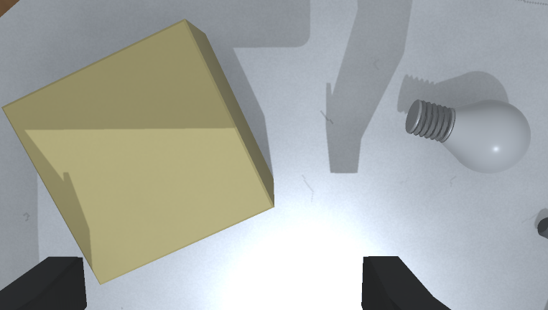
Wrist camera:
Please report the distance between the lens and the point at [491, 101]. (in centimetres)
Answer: 14.8 centimetres
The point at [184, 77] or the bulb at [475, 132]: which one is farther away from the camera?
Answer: The bulb at [475, 132]
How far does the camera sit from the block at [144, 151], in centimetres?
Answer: 12.5 centimetres
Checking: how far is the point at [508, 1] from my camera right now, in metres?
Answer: 0.158 metres
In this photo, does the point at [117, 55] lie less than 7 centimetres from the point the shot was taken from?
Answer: No
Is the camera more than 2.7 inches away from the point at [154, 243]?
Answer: Yes
